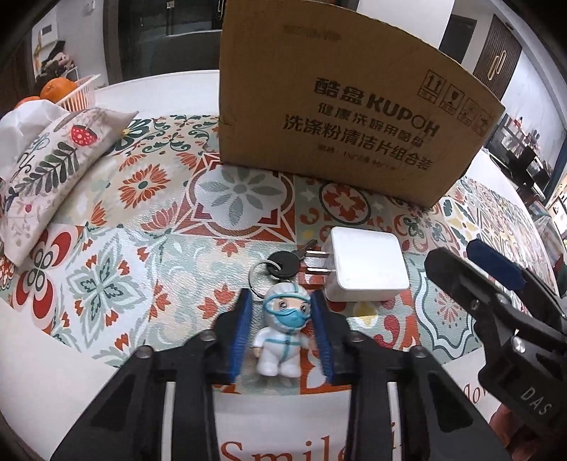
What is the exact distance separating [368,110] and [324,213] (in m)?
0.088

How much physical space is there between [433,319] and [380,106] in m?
0.165

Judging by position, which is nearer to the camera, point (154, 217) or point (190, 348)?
point (190, 348)

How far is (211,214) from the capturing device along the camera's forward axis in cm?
15.6

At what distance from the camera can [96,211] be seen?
14.1 centimetres

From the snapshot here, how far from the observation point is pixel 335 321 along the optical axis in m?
0.090

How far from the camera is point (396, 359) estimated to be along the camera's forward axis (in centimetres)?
6.6

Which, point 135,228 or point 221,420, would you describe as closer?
point 221,420

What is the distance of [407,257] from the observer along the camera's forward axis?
16.0 cm

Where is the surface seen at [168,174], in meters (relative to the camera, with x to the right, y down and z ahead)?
(-0.103, -0.061, 0.173)

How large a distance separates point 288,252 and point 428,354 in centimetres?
10.4

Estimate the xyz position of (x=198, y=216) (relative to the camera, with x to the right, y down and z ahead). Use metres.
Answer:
(-0.061, -0.018, 0.153)

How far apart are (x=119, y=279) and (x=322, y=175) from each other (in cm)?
18.3

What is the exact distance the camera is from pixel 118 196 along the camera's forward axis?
0.153m

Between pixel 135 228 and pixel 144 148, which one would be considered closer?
pixel 135 228

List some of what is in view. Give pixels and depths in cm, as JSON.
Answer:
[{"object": "figurine", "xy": [283, 333], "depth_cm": 10.3}, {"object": "counter", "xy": [106, 227], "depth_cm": 13.4}, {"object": "key", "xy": [285, 264], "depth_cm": 13.7}, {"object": "charger", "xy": [367, 264], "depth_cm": 12.5}]

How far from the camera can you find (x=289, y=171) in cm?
18.7

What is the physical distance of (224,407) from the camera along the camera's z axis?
0.089 metres
